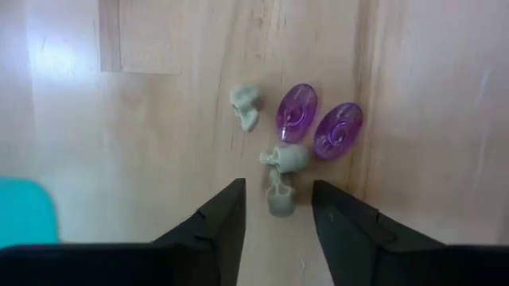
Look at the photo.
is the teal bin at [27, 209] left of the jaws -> yes
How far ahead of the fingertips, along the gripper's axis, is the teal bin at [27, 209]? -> ~1.6 cm
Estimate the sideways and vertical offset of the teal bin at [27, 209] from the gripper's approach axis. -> 12.9 cm to the left, then 2.1 cm down
